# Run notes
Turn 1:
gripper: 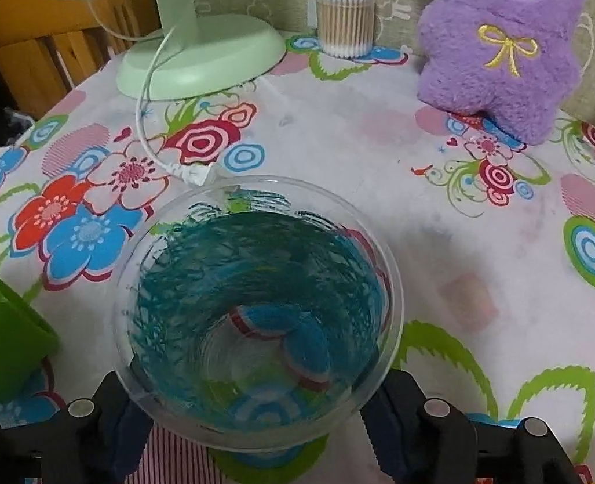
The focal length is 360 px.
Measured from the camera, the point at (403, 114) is 25 cm away.
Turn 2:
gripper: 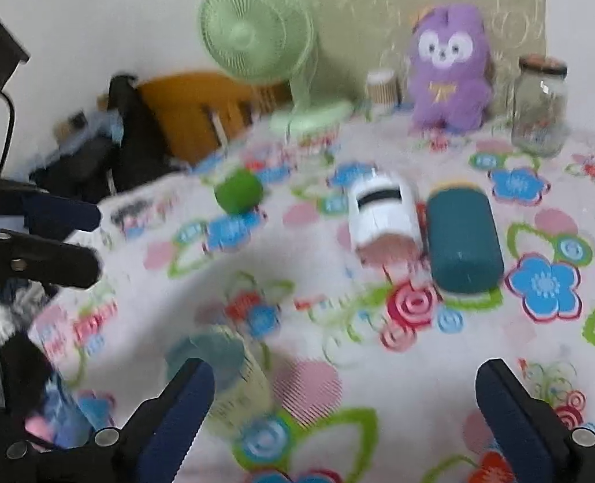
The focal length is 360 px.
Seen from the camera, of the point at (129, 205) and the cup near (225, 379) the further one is the point at (129, 205).
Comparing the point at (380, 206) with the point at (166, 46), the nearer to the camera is the point at (380, 206).
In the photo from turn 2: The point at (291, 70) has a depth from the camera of 56 cm.
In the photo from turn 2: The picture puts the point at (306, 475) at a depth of 21 cm.
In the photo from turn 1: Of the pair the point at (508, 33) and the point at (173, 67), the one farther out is the point at (173, 67).
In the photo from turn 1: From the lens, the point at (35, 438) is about 6 cm away.
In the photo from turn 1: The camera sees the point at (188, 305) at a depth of 12 cm.
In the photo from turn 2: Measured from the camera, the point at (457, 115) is 51 cm away.
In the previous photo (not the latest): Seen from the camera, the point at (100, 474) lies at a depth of 6 cm.
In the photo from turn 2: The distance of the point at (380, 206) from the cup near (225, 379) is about 20 cm.
